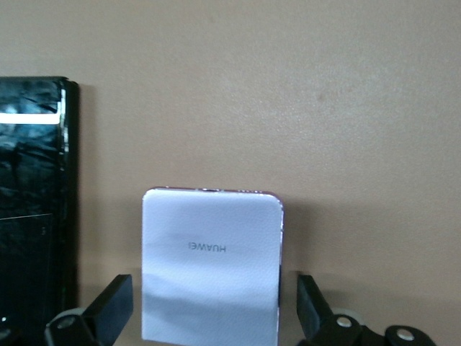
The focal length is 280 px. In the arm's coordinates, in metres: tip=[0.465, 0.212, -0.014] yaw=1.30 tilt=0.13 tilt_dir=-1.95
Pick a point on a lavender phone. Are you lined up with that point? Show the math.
Lavender phone: at (209, 262)
Going straight down, the gripper lands at: (215, 281)
Gap right in the picture: about 0.002 m
Gap up in the picture: about 0.020 m
Picture right, in the arm's axes = (cos(yaw), sin(yaw)) = (cos(1.30), sin(1.30)) = (0.267, 0.964)
Picture up, in the arm's axes = (-sin(yaw), cos(yaw)) = (-0.964, 0.267)
Move = gap right * picture right + gap up * picture up = 0.002 * (0.267, 0.964) + 0.020 * (-0.964, 0.267) = (-0.019, 0.007) m
New position = tip + move = (0.465, 0.212) + (-0.019, 0.007) = (0.446, 0.219) m
Distance to move = sqrt((-0.019)^2 + 0.007^2) = 0.02025 m
Lined up (within 0.02 m)? 0.02025 >= 0.02, so no
